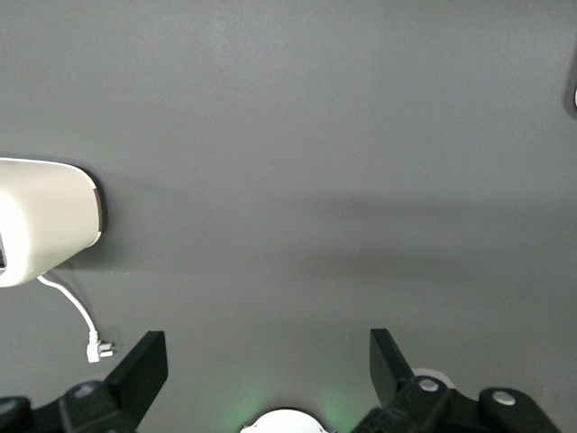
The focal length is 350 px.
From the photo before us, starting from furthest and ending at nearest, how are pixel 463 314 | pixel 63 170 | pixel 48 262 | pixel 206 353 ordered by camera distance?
pixel 206 353
pixel 463 314
pixel 63 170
pixel 48 262

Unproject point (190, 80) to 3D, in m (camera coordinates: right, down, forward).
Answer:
(-0.141, -0.195, 0.486)

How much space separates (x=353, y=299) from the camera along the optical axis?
0.57 m

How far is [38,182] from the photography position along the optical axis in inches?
17.31

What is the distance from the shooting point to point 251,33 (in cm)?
46.3

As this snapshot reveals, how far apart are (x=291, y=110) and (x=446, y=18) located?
230 millimetres

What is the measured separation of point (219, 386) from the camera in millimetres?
646

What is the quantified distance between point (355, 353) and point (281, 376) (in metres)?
0.14

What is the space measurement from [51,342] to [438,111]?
0.76 metres

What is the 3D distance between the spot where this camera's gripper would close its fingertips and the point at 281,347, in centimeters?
47.5

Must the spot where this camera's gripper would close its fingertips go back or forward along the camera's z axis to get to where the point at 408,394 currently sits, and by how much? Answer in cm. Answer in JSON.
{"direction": "back", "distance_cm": 6.2}

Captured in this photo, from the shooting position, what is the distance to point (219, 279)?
1.896 feet

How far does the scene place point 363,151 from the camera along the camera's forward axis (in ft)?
1.65

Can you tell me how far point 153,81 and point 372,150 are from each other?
0.33 m

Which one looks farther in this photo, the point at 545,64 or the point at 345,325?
the point at 345,325

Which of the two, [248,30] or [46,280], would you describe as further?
[46,280]

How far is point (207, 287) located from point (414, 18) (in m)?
0.50

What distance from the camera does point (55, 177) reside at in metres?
0.47

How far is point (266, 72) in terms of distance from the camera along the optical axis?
0.48 meters

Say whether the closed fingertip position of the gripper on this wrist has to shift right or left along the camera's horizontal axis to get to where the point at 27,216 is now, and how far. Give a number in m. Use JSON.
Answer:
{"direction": "left", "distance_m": 0.294}

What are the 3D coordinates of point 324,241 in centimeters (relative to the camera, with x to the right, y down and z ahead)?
(5.1, 3.3, 54.7)

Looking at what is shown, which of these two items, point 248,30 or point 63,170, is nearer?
point 248,30

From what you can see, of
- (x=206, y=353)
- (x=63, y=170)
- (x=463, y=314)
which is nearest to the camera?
(x=63, y=170)

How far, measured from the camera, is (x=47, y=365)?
2.144 feet

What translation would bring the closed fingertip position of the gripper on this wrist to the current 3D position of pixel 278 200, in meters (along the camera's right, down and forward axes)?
(-0.010, -0.092, 0.367)

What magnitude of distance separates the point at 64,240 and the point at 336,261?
388 millimetres

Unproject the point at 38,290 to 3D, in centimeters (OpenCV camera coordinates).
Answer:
(-44.1, 12.1, 60.4)
